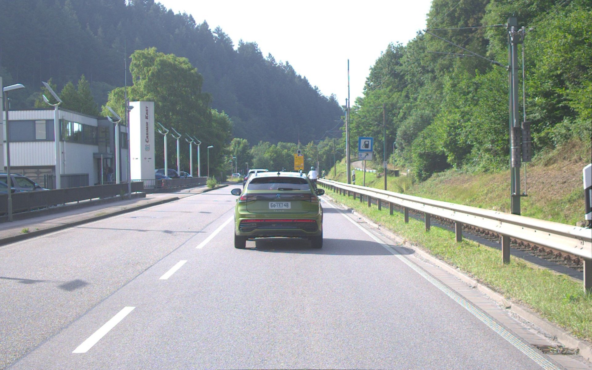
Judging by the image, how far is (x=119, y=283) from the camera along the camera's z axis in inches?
548

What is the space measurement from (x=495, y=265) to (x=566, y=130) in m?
42.2

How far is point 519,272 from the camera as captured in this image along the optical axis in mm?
13745

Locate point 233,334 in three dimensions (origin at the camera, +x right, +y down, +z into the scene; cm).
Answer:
(-56, 141, 977)

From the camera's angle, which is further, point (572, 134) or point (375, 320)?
point (572, 134)

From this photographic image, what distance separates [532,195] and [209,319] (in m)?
40.4

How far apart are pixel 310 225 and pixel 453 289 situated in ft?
19.7

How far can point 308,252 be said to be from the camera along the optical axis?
63.9 feet

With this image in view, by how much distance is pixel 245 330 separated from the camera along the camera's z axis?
9946 millimetres

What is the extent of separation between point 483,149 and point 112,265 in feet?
205

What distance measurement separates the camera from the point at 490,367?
27.0 feet

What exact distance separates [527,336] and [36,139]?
70.1 meters

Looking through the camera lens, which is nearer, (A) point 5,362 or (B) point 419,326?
(A) point 5,362

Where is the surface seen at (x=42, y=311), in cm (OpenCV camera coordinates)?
(-266, 137, 1114)

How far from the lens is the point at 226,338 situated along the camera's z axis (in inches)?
376

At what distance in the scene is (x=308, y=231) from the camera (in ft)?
63.2

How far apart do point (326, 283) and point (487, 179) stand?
54.4 meters

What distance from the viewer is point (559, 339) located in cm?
967

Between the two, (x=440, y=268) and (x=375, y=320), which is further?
(x=440, y=268)

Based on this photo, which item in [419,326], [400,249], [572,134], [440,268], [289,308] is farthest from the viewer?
[572,134]

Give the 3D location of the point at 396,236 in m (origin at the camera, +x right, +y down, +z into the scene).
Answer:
(2.36, 1.25, 24.27)

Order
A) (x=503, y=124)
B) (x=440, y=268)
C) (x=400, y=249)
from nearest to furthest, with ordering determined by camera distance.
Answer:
(x=440, y=268) → (x=400, y=249) → (x=503, y=124)

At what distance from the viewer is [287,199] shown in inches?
761
